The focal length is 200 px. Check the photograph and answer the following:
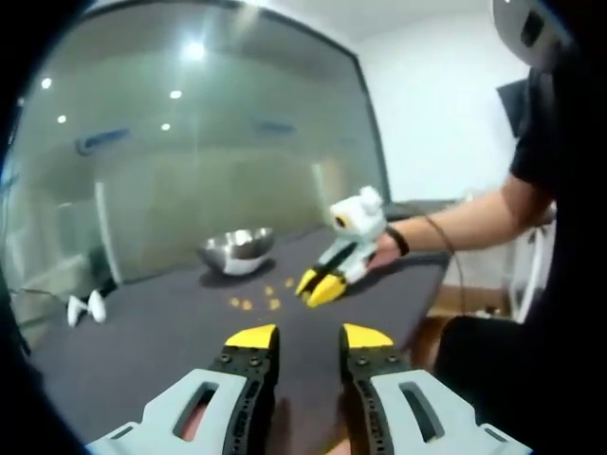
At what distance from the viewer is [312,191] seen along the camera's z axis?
3.522 ft

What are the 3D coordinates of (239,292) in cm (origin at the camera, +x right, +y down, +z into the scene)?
(-13.6, 12.2, 36.6)

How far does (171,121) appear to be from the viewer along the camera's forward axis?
0.561 m

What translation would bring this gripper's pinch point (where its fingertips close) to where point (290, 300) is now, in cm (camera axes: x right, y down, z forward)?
(-2.7, 6.3, 19.0)

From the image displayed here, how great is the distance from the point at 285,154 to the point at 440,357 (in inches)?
39.27

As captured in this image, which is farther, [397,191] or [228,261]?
[397,191]

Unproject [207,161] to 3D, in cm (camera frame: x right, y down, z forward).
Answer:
(-40.2, -27.2, 69.2)

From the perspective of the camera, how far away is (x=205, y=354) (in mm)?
188

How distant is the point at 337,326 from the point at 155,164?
30.20 inches

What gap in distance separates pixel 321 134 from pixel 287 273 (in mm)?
948

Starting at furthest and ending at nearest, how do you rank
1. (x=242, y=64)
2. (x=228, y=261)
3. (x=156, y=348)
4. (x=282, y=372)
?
(x=242, y=64) → (x=228, y=261) → (x=156, y=348) → (x=282, y=372)

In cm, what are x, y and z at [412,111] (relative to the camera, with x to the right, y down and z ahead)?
(83.0, -95.3, 124.5)

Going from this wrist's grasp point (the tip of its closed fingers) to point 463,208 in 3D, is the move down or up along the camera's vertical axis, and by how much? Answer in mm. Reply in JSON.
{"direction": "up", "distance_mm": 91}

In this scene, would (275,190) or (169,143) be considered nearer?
(169,143)

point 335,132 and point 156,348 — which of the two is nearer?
point 156,348

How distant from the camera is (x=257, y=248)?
429 millimetres

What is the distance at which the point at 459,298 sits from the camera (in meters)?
1.158

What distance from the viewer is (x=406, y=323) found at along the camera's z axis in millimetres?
200

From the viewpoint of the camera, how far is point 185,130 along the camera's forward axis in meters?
0.610

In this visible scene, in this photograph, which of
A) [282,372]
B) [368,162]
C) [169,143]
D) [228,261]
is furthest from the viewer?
[368,162]

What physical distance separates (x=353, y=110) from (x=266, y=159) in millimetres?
904

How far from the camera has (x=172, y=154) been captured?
23.21 inches

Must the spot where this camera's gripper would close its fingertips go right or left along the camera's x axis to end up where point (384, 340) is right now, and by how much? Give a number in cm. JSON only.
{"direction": "right", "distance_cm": 4.0}

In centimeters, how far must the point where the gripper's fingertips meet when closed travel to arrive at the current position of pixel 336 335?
11.8

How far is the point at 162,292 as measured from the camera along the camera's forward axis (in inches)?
15.22

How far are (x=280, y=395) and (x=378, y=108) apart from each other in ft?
6.201

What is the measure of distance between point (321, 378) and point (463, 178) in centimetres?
157.3
